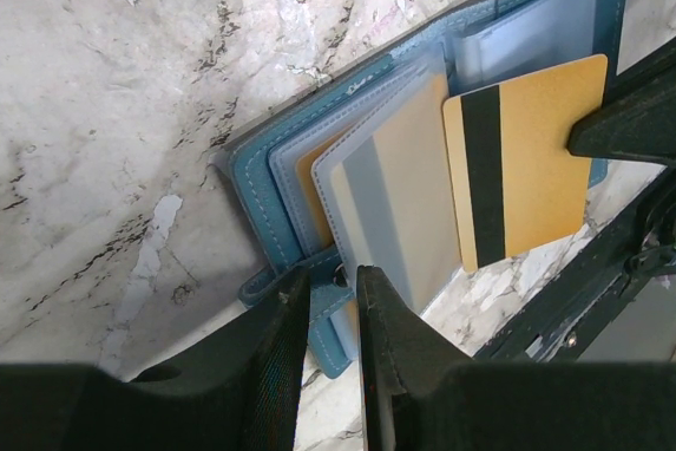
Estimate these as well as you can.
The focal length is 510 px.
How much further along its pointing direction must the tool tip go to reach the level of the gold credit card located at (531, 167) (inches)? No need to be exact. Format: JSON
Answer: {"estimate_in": 2}
